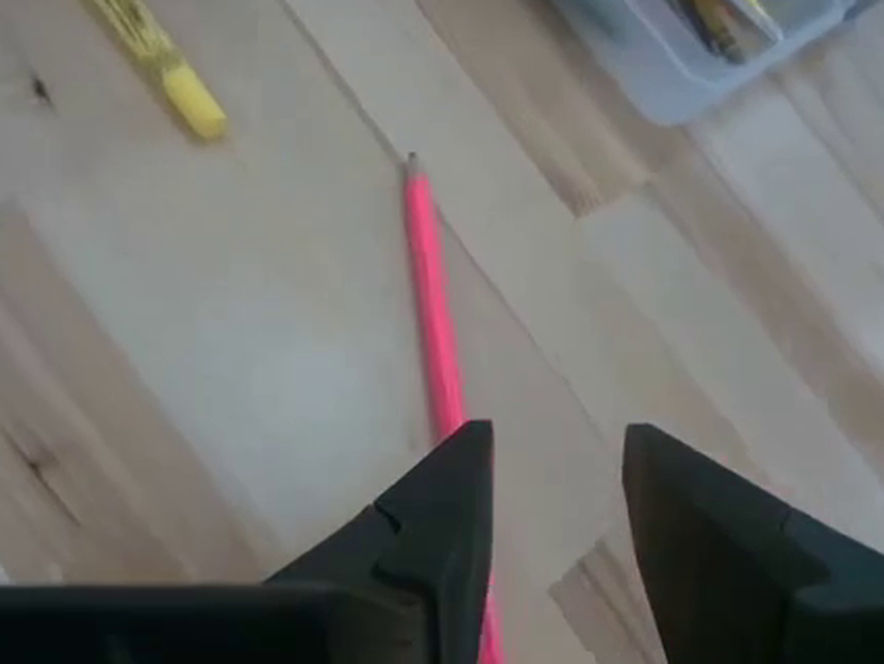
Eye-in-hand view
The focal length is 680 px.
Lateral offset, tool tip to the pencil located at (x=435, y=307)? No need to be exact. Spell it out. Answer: left: three centimetres
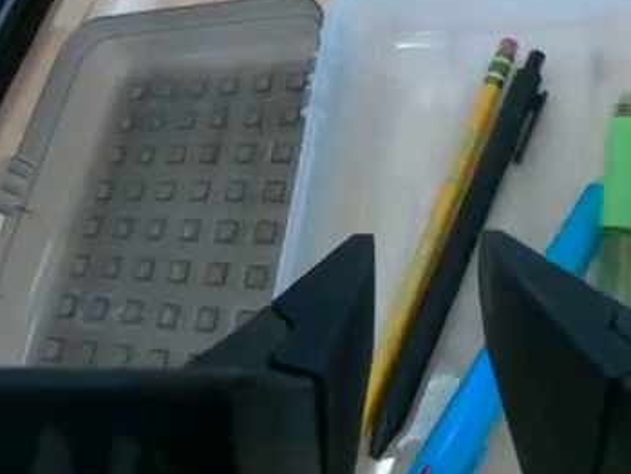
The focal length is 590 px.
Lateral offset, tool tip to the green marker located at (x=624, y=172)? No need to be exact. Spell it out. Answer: right: seven centimetres
